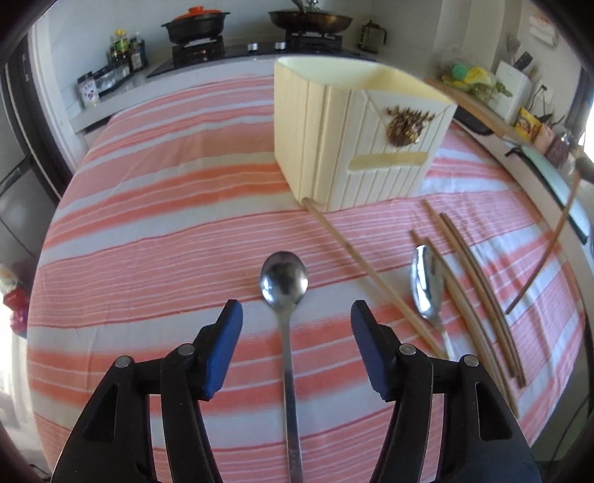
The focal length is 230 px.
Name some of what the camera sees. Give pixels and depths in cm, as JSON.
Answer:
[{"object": "long spoon", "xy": [285, 282], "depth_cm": 16.3}, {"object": "single chopstick", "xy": [371, 275], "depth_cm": 18.2}]

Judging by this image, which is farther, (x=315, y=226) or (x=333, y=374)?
(x=315, y=226)

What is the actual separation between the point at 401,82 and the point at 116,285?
1.222 ft

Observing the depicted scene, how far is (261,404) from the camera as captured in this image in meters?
0.125

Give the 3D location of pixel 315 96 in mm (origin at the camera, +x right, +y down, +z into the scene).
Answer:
(14, -101, 130)

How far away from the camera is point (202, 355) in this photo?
0.071m

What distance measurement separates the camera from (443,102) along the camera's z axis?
13.8cm

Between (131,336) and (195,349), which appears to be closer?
(195,349)

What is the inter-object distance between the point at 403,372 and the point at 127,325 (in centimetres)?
19.4

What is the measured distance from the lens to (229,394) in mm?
127

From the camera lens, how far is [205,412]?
4.59 inches

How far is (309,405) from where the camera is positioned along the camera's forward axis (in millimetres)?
126

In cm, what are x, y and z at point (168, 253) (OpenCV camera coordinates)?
(-11.3, 0.7, 18.3)

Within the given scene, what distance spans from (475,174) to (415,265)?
0.284 m

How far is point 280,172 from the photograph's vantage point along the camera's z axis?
0.248 meters

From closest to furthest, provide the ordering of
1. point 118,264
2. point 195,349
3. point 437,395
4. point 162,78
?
point 195,349 → point 437,395 → point 118,264 → point 162,78

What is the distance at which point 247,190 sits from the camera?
229 mm

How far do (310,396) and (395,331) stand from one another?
0.080 m
